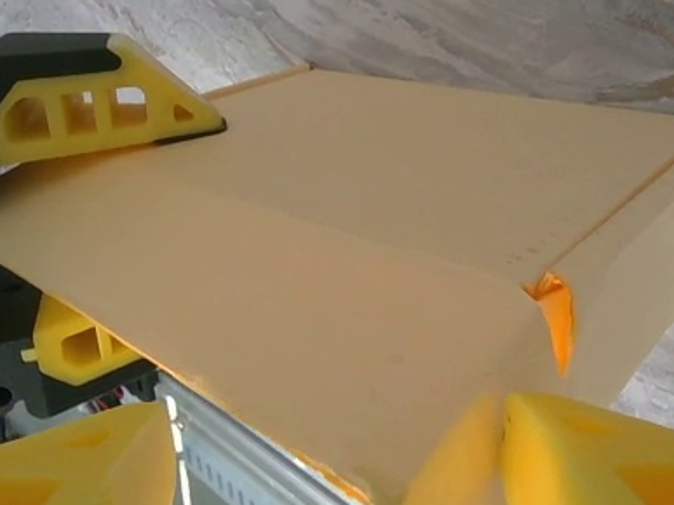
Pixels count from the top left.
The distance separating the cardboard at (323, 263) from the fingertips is 3 cm.
